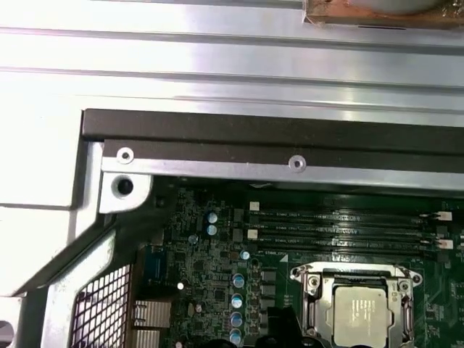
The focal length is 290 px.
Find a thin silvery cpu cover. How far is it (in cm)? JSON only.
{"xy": [355, 274], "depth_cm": 21.8}
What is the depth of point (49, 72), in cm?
26.3
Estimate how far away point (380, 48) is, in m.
0.267
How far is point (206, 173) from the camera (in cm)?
8.3
